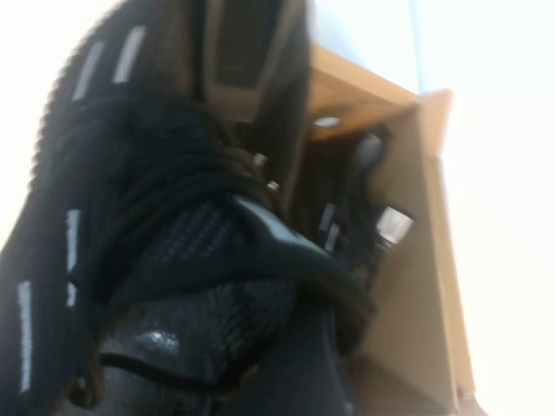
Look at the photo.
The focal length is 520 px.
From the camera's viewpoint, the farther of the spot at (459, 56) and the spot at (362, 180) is the spot at (459, 56).
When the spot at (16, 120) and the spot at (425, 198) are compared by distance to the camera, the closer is the spot at (16, 120).
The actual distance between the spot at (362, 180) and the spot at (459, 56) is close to 14.1 inches.
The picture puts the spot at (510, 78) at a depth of 27.6 inches.
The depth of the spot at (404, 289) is 20.5 inches.
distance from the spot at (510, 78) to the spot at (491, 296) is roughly 11.5 inches
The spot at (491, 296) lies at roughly 27.7 inches from the camera.
